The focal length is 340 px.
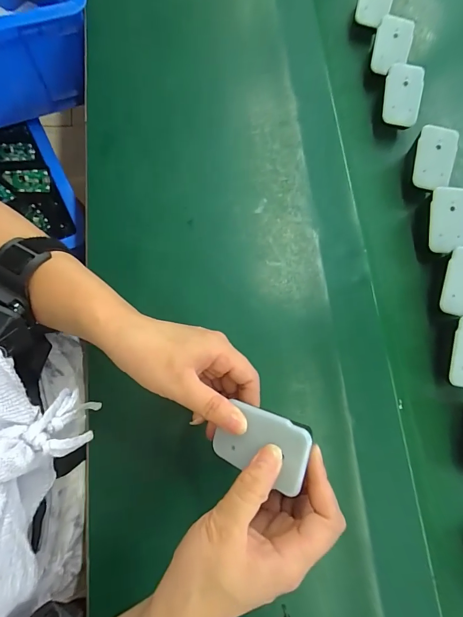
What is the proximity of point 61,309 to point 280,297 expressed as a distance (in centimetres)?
20.5

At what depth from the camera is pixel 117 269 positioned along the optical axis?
1.196 ft

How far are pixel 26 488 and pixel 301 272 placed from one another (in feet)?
0.958

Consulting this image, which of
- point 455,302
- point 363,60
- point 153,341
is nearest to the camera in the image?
point 153,341

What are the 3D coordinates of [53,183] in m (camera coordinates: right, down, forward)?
(-0.265, -0.186, 0.501)

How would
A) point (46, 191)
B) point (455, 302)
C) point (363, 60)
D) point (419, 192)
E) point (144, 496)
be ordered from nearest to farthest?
point (144, 496), point (455, 302), point (419, 192), point (363, 60), point (46, 191)

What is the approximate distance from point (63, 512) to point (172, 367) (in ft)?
0.604

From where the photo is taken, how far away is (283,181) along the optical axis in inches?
14.96

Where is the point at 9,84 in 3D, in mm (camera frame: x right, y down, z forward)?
(-305, -308, 462)

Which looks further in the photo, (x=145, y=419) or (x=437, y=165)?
(x=437, y=165)

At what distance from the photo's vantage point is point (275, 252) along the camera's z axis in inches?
14.23

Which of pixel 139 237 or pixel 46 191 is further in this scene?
pixel 46 191

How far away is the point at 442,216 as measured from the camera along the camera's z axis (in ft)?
1.147

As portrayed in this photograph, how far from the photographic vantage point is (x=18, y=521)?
7.85 inches

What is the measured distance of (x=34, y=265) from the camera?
0.253 m

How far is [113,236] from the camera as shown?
36.4 cm

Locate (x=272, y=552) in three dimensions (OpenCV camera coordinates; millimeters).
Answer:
(24, 140, 194)

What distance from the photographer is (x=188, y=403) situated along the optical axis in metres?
0.233

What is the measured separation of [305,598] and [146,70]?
1217 mm

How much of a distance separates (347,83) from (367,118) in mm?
52

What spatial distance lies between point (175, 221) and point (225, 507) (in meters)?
0.277

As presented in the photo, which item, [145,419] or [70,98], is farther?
[70,98]

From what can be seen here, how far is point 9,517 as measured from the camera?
189 mm
